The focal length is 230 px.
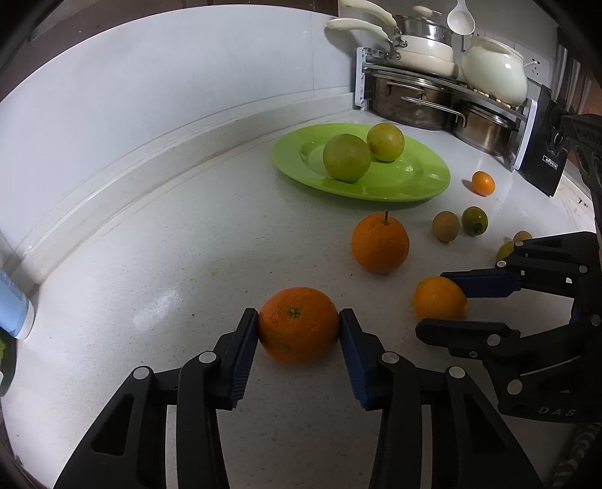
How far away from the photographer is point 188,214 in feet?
0.705

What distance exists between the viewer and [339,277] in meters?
0.156

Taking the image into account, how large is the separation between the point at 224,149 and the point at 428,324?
0.337 metres

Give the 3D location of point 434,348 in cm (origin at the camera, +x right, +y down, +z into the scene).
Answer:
(8.3, 5.7, 11.6)

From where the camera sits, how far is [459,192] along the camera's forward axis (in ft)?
0.745

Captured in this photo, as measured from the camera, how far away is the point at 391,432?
0.044 m

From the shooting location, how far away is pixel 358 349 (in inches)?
3.27

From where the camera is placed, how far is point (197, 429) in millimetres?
44

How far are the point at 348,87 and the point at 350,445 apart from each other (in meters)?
0.622

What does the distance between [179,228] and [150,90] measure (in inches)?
7.64

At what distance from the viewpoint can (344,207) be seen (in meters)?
0.207

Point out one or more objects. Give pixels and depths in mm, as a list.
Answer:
- white counter (150,263): 173 mm

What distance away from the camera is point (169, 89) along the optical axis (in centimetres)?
20.6

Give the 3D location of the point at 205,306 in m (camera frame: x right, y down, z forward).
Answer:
(-0.063, 0.034, 0.145)

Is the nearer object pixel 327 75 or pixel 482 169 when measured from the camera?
pixel 482 169

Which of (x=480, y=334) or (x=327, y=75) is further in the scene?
(x=327, y=75)

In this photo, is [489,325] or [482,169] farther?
[482,169]

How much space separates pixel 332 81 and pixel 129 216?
46.7 centimetres
